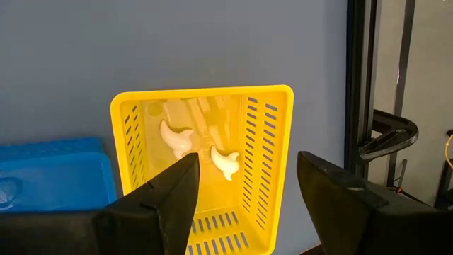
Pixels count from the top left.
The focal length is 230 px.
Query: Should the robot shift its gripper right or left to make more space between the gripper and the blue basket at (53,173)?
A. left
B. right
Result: B.
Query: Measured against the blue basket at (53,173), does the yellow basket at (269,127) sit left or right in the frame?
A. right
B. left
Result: A.
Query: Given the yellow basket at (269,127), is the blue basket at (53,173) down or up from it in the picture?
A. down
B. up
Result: A.
